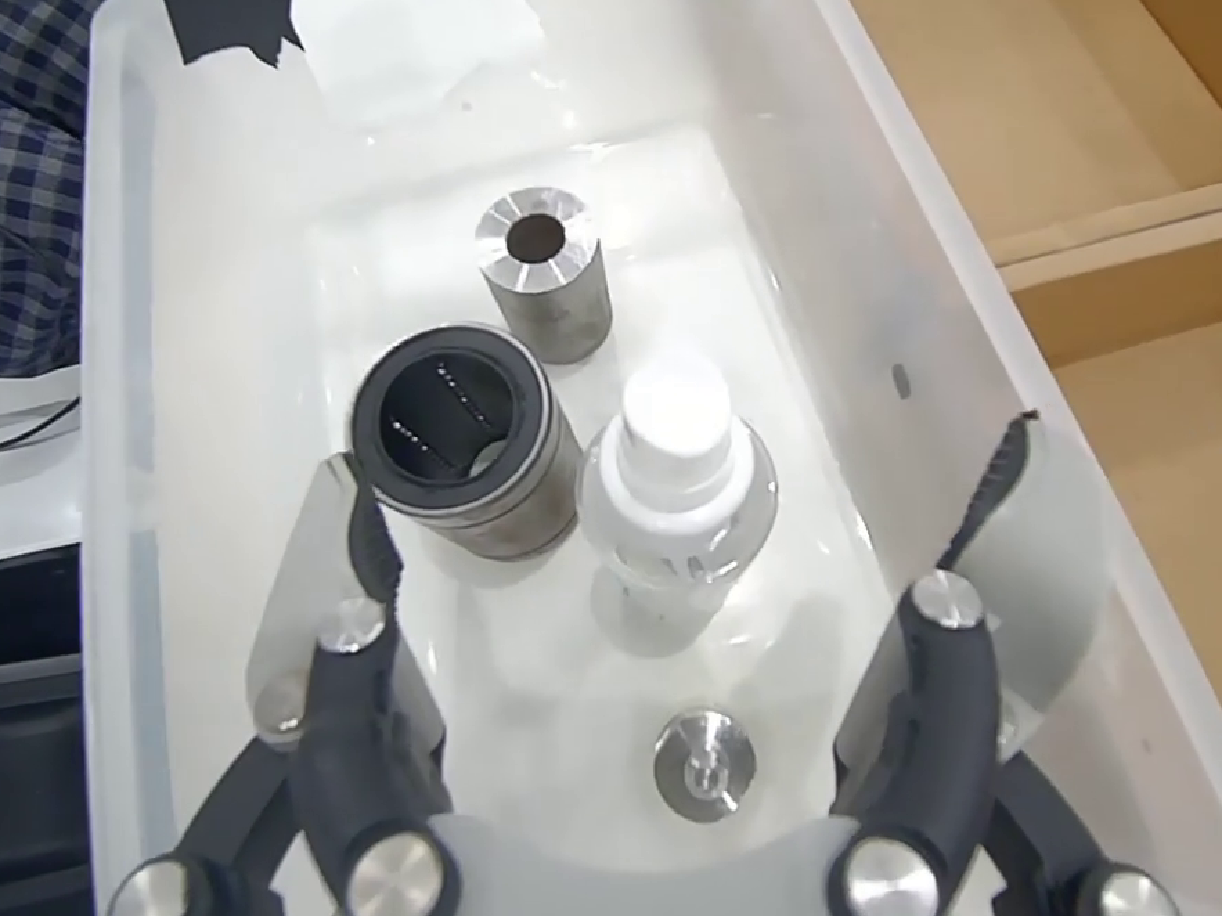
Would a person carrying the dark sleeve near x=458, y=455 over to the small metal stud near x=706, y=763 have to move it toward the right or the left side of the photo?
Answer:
right
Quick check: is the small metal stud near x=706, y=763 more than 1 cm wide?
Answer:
Yes.
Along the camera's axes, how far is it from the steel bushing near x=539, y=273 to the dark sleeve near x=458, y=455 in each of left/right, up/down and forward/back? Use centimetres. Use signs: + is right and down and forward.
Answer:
(-2.9, +5.4, +1.7)
